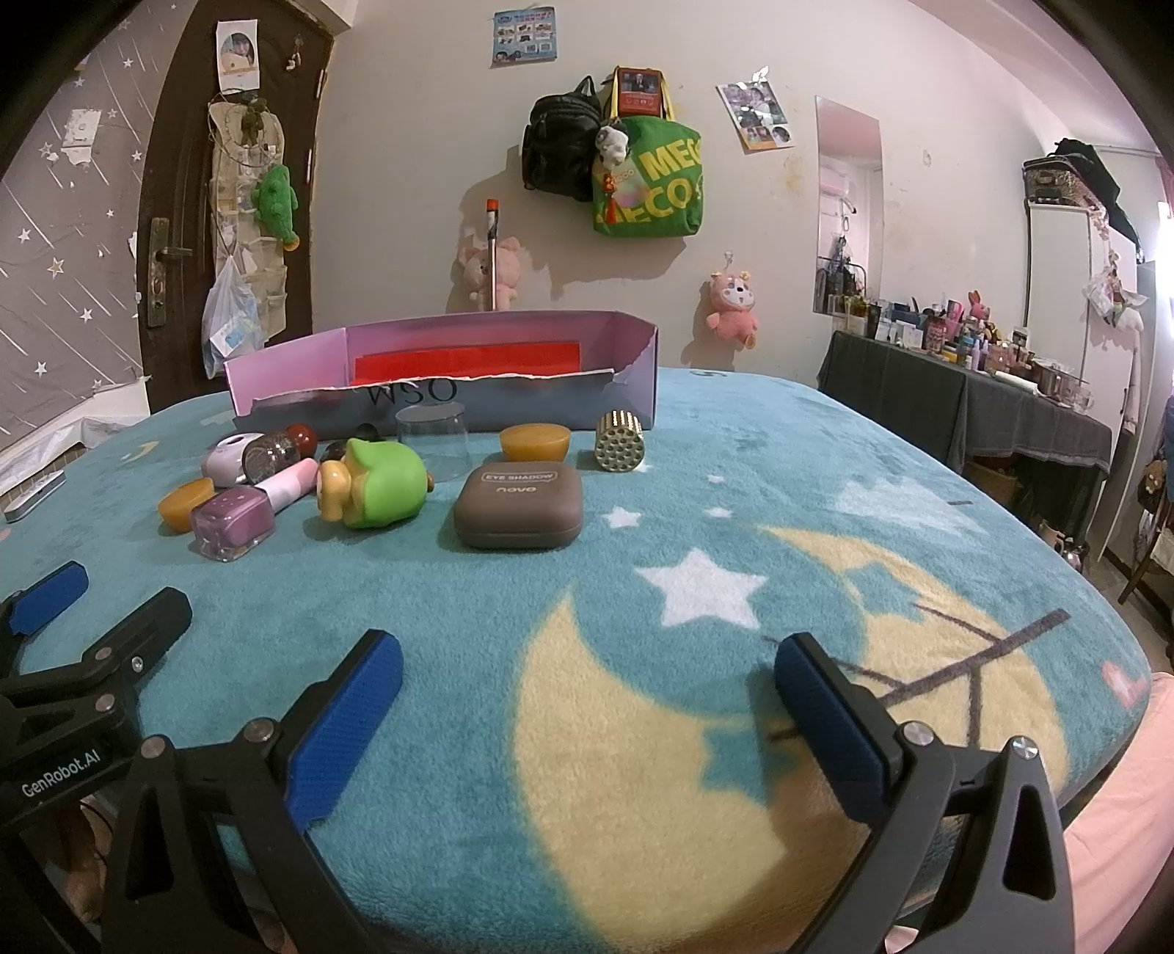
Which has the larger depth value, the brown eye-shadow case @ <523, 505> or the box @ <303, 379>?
the box

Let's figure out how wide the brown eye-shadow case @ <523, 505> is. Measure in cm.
approximately 4.6 centimetres

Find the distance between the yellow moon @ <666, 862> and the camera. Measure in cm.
approximately 6.4 centimetres

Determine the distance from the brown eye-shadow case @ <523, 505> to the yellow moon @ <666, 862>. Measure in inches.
approximately 4.8 inches

